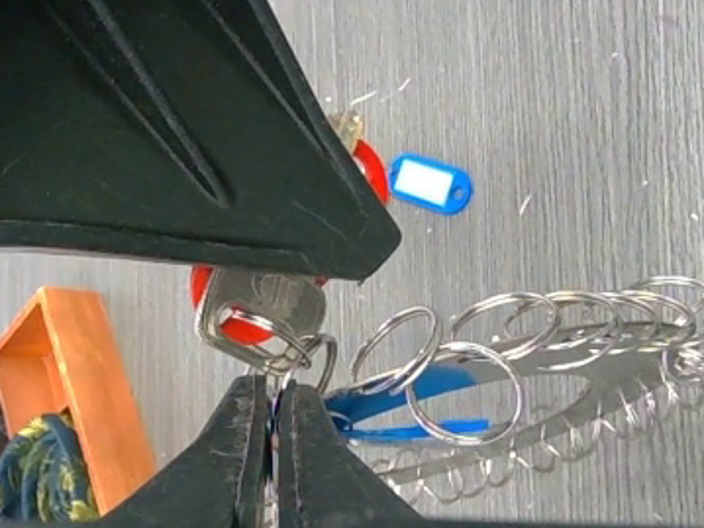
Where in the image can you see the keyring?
[573,362]

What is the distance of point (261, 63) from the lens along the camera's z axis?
0.130m

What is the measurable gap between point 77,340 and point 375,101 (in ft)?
0.870

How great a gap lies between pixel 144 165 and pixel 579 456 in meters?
0.257

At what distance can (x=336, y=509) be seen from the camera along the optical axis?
82 mm

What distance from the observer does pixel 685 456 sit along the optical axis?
0.983ft

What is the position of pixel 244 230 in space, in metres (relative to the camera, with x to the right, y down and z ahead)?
(-0.018, -0.006, 0.129)

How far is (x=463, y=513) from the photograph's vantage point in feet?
1.166

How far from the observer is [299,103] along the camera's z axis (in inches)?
5.22

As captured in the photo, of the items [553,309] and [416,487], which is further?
[416,487]

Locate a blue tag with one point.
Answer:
(436, 381)

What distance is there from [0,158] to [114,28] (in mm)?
25

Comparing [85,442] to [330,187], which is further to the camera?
[85,442]

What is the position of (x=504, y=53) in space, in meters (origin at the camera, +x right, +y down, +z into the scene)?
(0.070, -0.096, 0.368)

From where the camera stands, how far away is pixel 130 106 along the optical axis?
117 mm

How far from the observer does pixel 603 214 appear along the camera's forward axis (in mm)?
330

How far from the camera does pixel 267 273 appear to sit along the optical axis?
132mm
